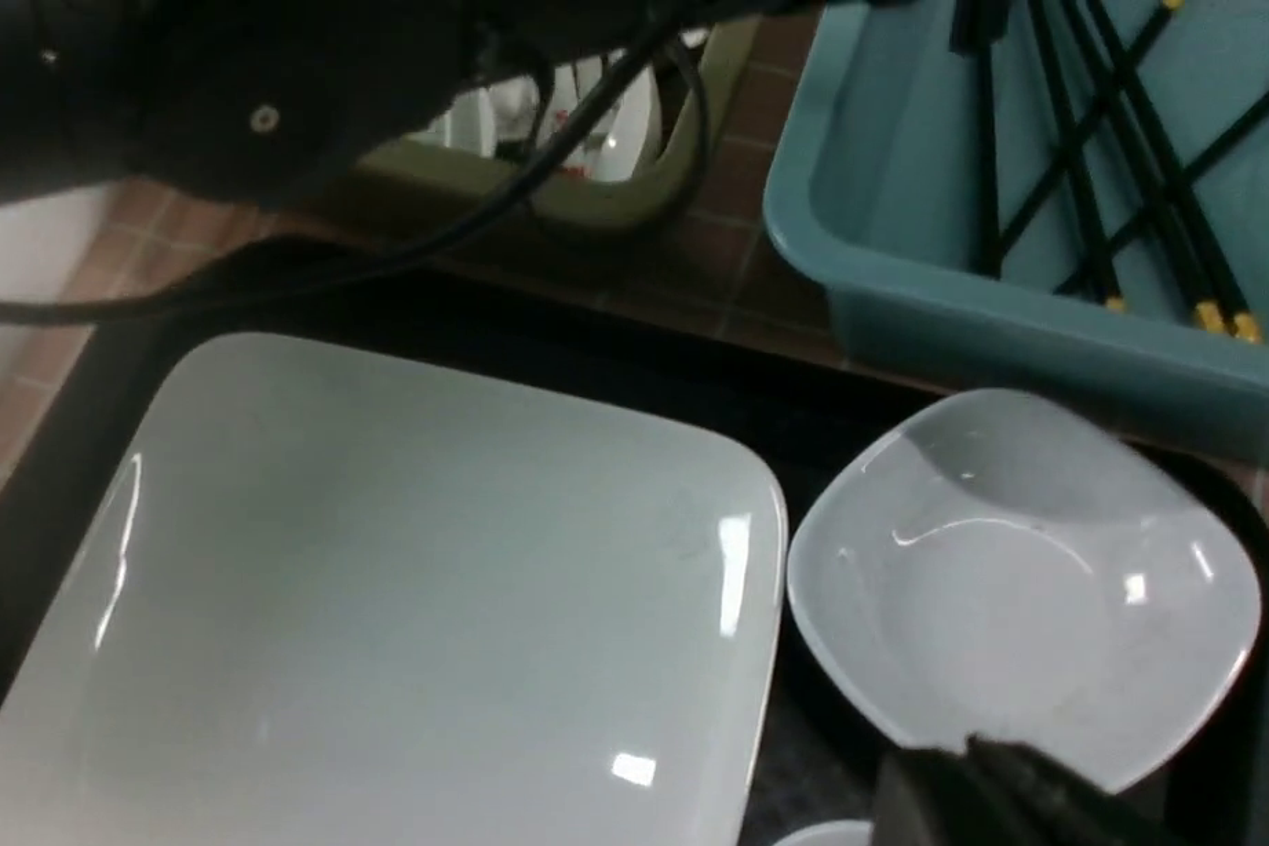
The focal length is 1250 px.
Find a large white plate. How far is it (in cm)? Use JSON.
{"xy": [365, 762], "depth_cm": 41.0}
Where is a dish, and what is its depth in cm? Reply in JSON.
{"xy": [1027, 601], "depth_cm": 41.3}
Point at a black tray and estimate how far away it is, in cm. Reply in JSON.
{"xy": [1247, 794], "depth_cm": 36.0}
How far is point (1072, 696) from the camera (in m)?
0.397
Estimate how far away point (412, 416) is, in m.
0.459
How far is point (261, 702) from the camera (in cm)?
42.3
